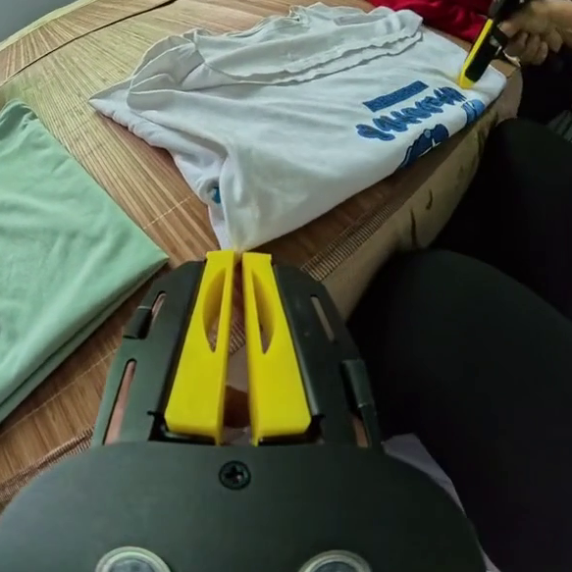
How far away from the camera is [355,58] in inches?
13.51

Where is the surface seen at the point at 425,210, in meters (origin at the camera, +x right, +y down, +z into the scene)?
(0.162, -0.082, 0.294)

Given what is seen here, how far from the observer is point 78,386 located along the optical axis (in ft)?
0.542

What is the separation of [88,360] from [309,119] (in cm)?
29.6

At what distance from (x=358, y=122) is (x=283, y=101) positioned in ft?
0.280

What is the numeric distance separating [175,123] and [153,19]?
1.904ft

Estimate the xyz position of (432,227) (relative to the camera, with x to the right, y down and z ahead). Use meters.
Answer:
(0.194, -0.072, 0.337)

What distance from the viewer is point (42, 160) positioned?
0.758ft

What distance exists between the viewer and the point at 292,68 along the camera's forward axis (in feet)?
1.027

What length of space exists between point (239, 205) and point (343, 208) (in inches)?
3.89

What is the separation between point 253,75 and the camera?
0.277 meters

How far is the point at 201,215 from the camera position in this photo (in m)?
0.223

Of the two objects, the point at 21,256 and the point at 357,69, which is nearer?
the point at 21,256

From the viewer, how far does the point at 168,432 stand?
2.38 inches

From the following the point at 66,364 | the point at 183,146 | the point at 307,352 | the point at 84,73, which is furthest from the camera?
the point at 84,73

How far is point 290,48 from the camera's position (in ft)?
1.070

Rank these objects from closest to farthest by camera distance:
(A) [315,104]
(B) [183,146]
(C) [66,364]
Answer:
(C) [66,364] < (B) [183,146] < (A) [315,104]

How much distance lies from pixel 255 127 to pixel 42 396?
30.5 cm

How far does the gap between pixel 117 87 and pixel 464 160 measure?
19.70 inches

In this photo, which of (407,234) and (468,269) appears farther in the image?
(407,234)

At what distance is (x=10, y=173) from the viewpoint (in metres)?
0.223

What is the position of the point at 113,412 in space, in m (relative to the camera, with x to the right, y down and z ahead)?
(-0.043, 0.034, 0.059)

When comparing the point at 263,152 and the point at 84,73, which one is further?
the point at 84,73
